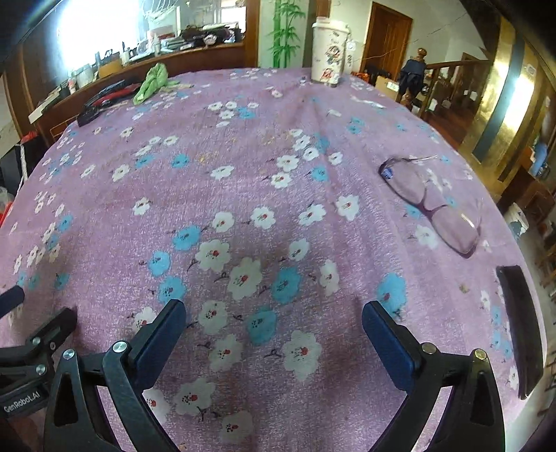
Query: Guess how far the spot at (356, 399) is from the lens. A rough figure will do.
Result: ~0.09 m
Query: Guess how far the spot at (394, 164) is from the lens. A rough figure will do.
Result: ~0.20 m
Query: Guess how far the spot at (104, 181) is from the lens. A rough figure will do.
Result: ~0.18 m
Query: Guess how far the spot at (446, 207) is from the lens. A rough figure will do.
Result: ~0.18 m
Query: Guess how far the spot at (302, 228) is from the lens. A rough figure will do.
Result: ~0.15 m
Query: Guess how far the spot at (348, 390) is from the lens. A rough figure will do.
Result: ~0.09 m
